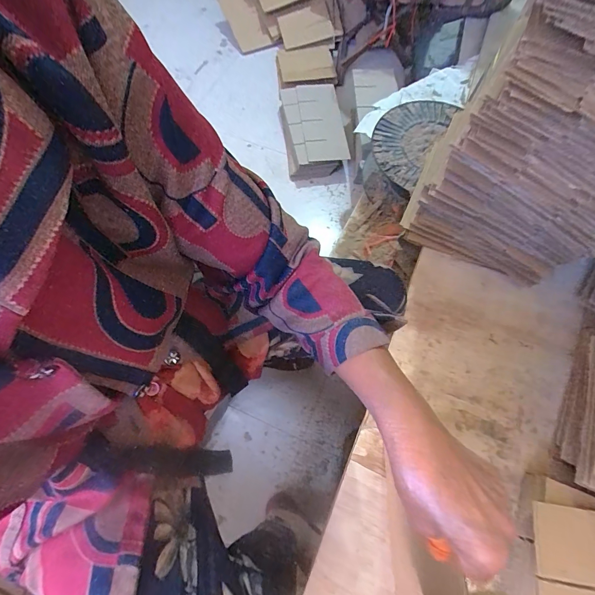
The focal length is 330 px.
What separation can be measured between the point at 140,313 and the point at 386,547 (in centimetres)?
42.1

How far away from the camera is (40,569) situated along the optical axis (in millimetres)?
319

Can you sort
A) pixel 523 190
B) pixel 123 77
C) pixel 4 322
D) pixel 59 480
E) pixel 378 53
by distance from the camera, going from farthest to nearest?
pixel 378 53 → pixel 523 190 → pixel 59 480 → pixel 123 77 → pixel 4 322

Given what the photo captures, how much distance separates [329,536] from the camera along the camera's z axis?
0.413 meters

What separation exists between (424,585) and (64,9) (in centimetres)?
49.3

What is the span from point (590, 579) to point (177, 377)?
511 millimetres

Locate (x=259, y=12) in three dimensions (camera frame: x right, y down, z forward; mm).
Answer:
(-136, -1025, 1183)

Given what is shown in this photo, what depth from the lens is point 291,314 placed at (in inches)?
12.33

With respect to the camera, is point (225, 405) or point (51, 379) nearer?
point (51, 379)

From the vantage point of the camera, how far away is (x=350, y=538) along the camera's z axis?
414mm

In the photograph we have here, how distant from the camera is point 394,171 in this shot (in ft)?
2.118

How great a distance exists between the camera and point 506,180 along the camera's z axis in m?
0.414

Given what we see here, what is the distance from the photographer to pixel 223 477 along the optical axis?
728mm

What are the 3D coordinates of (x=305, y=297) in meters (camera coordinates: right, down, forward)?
(0.007, 0.000, 0.309)

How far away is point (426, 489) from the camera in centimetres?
22.4

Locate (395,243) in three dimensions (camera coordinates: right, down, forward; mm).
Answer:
(196, -108, 657)

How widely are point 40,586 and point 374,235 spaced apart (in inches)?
27.16

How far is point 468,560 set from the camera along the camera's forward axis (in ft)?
0.688

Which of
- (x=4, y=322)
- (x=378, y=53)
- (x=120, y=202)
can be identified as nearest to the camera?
(x=4, y=322)

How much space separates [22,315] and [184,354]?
0.670 feet

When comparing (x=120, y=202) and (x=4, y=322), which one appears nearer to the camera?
(x=4, y=322)

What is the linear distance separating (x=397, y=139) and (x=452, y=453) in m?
0.615

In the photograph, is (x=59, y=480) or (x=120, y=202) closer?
(x=120, y=202)
